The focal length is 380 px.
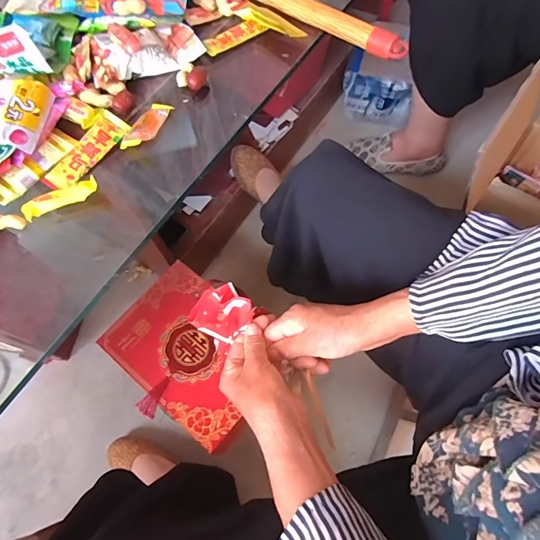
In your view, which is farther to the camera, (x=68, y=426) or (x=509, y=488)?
(x=68, y=426)

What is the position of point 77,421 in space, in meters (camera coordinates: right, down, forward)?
(-0.388, 0.306, 0.753)

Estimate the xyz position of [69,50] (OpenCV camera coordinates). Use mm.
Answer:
(-243, -265, 464)

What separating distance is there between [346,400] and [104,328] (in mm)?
549

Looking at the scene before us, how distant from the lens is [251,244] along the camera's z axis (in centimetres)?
90.5

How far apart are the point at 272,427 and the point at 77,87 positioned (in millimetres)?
430

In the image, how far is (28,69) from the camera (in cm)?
42.1

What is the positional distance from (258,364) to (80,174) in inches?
10.98

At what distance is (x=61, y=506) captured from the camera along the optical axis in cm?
67.4

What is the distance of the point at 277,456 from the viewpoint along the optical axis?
0.313 metres

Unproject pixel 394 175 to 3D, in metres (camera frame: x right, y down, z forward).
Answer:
(0.317, -0.241, 0.976)

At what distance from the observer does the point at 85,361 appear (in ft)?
2.674

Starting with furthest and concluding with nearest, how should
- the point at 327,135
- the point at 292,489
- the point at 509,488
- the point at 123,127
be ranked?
the point at 327,135 → the point at 123,127 → the point at 292,489 → the point at 509,488

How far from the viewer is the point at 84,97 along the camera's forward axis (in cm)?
44.6

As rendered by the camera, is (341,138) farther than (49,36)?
Yes

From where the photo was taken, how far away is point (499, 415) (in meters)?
0.273

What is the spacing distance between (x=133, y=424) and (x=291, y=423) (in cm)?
52.9

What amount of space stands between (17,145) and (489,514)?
51.4cm

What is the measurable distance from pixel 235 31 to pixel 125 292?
1.986 feet

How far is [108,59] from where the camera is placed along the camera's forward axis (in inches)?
17.41

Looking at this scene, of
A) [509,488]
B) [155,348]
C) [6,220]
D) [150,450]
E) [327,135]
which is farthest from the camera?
[327,135]

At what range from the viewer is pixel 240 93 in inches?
33.76

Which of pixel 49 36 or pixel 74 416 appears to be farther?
pixel 74 416
